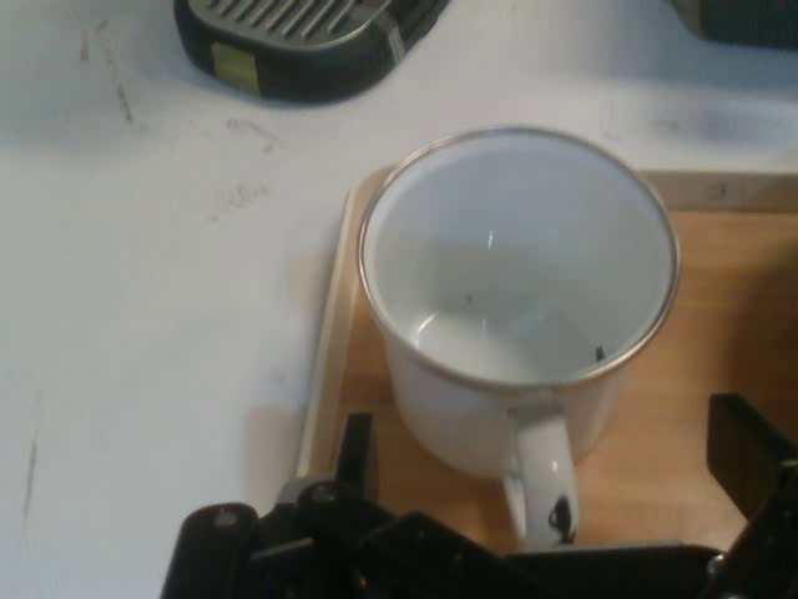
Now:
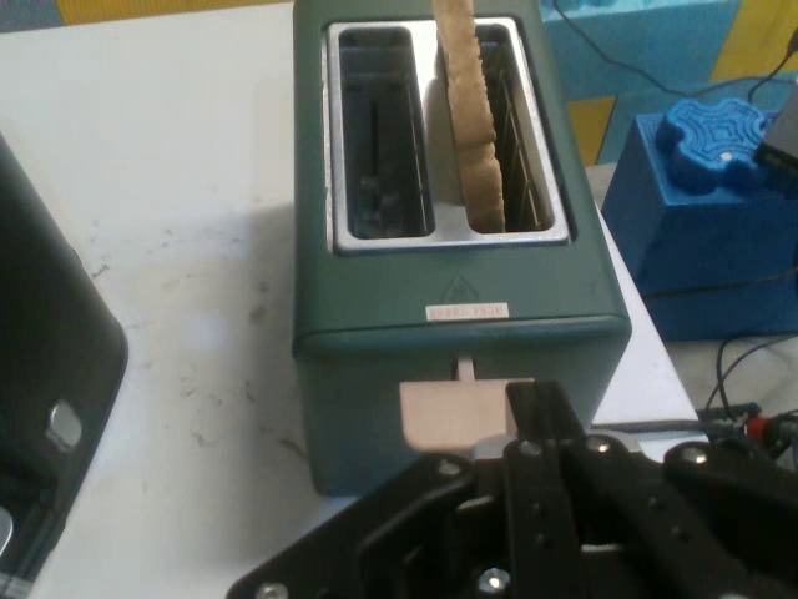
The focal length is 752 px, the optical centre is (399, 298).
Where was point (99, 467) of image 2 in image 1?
out of view
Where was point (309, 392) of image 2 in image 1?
out of view
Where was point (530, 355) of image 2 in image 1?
out of view
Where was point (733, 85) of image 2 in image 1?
out of view
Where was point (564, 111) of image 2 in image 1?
out of view
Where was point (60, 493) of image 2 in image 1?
out of view
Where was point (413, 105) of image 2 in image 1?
out of view
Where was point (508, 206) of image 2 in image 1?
out of view
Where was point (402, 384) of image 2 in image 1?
out of view
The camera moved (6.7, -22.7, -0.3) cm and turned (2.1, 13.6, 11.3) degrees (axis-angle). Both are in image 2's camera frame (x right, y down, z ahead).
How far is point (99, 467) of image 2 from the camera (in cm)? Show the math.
Match in image 1: out of view, so can't triangulate
Depth by eye ≈ 39.9 cm
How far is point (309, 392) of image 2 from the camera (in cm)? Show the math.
Match in image 1: out of view, so can't triangulate
Depth by eye ≈ 29.0 cm
